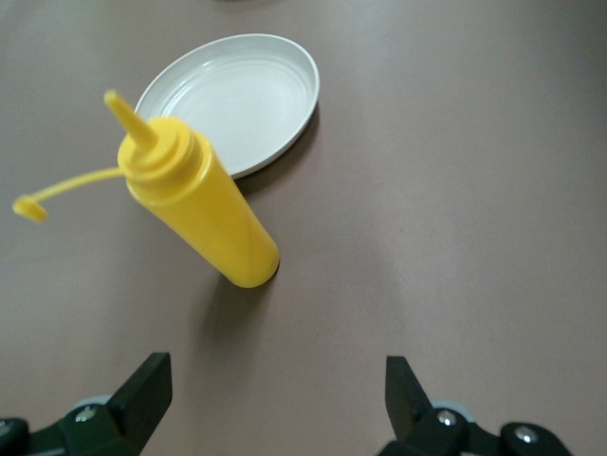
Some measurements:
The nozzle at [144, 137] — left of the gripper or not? Yes.
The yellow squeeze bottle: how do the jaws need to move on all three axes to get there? Left 2.0 in, up 3.4 in, forward 0.6 in.
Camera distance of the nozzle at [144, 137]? 6.4 in.
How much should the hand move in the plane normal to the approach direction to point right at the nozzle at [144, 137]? Left 2.4 in, up 3.9 in.
